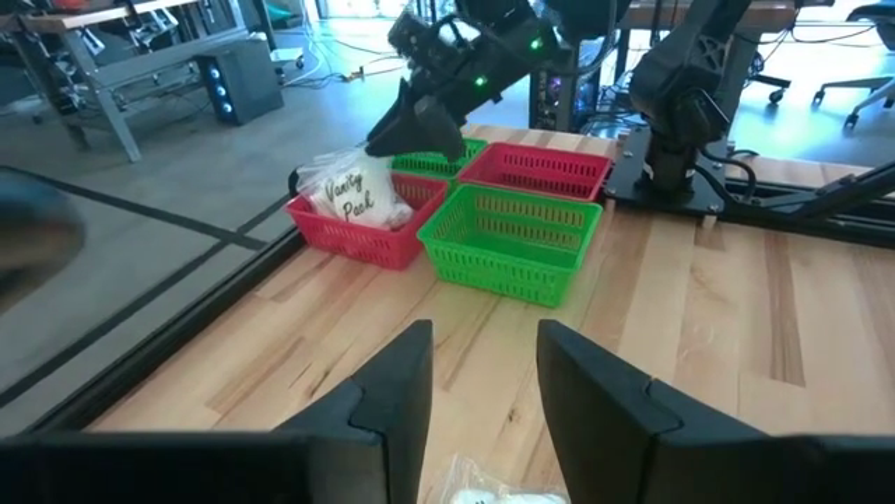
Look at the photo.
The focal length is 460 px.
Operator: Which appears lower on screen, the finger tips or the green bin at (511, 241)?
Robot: The finger tips.
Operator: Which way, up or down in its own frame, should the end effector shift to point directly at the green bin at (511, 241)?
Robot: Down.
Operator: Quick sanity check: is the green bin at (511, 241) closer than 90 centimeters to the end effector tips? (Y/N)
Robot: Y.
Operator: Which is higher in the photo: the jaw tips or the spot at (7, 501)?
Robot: The jaw tips.
